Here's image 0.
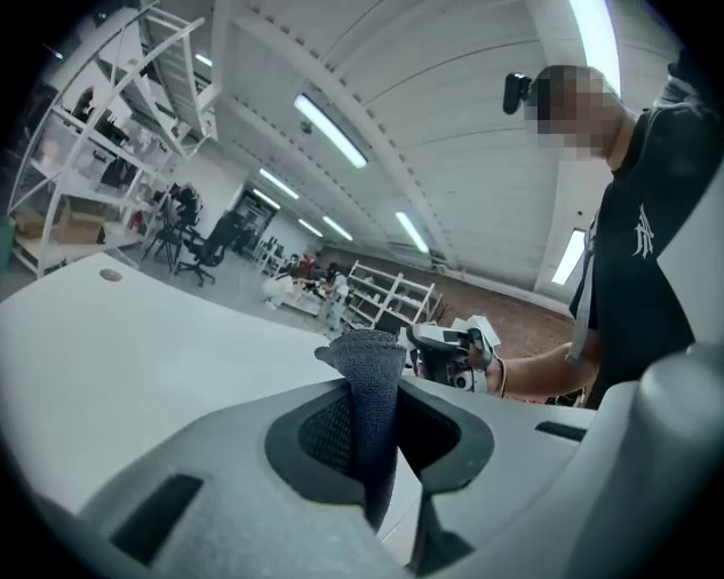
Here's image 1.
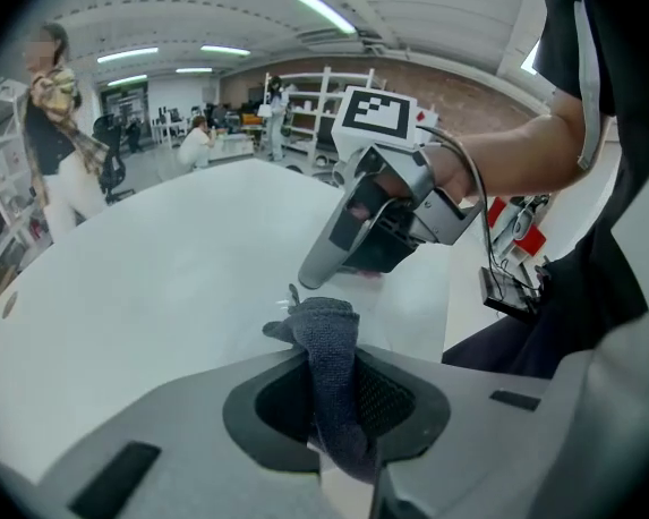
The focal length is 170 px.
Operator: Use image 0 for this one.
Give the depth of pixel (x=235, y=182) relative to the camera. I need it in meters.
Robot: Approx. 4.70 m.
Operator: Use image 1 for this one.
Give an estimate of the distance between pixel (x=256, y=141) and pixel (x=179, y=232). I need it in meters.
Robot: Approx. 4.18 m.
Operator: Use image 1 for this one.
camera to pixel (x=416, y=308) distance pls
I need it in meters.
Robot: Approx. 0.21 m.
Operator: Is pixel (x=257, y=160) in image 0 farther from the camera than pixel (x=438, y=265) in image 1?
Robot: Yes.
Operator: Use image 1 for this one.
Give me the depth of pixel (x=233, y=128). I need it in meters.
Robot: Approx. 4.53 m.
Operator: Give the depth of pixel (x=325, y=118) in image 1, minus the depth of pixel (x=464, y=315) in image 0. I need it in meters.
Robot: -0.60 m.
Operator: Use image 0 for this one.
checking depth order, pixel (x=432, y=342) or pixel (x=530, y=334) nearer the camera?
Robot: Pixel (x=432, y=342).
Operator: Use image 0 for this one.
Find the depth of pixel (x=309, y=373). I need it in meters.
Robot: Approx. 0.44 m.
